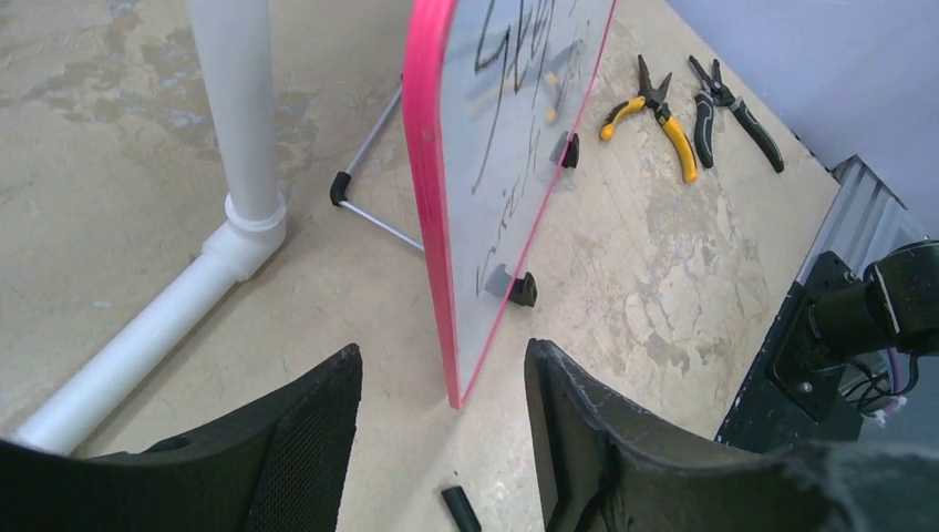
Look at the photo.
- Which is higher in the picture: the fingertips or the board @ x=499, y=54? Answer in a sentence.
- The board @ x=499, y=54 is higher in the picture.
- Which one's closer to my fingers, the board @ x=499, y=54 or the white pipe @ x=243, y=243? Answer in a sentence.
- The board is the nearer one.
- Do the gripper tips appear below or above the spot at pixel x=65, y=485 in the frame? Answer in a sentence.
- The gripper tips appear above the spot at pixel x=65, y=485 in the frame.
